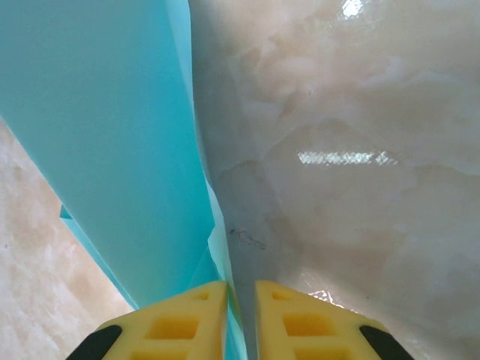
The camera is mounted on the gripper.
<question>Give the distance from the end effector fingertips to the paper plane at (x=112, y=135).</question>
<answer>Measured at the fingertips, my distance to the paper plane at (x=112, y=135) is 61 mm.</answer>
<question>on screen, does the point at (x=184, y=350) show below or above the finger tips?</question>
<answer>The point at (x=184, y=350) appears below the finger tips in the photo.</answer>
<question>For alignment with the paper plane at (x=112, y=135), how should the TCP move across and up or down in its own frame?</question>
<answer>In the end effector's frame, pointing the fingers straight at the paper plane at (x=112, y=135) calls for a shift of 34 mm left and 50 mm up.</answer>
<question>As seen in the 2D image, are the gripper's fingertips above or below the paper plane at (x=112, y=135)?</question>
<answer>In the 2D image, the gripper's fingertips are below the paper plane at (x=112, y=135).</answer>
